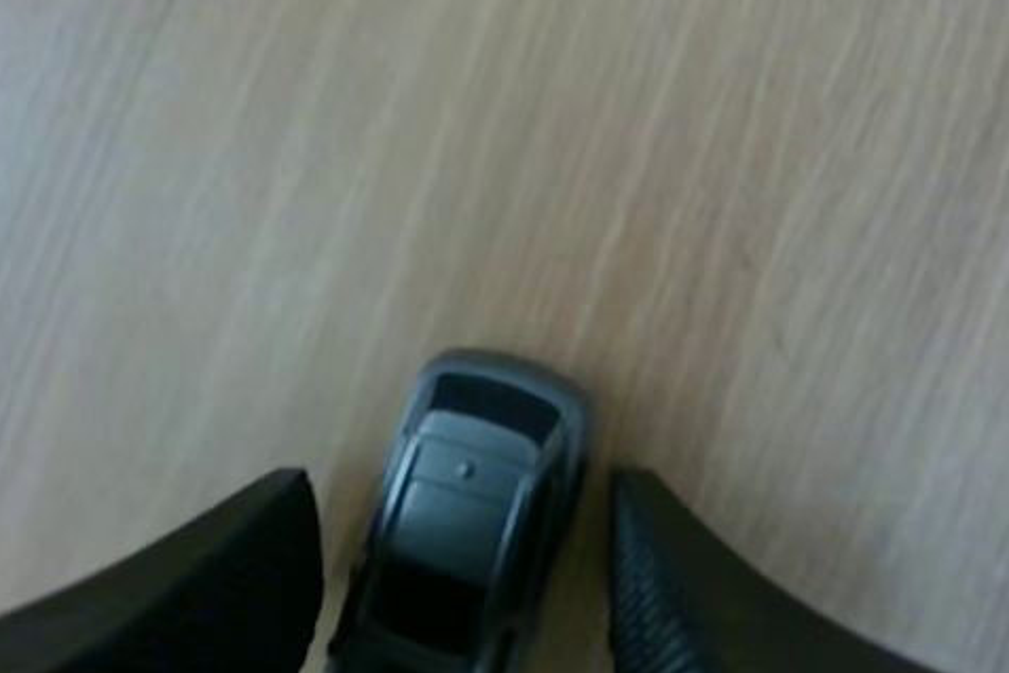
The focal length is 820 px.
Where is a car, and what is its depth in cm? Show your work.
Position in the image: (483, 473)
Opposite edges: (368, 534), (542, 589)
Size in pixels = sqrt((542 - 368)^2 + (589 - 534)^2) = 182 px
Physical size ≈ 2.5 cm
Depth = focal length * physical size / size in pixels = 820 * 2.5 / 182 = 11.3 cm
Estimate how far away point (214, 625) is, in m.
0.094
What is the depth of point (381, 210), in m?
0.131
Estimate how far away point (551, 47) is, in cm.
13.0
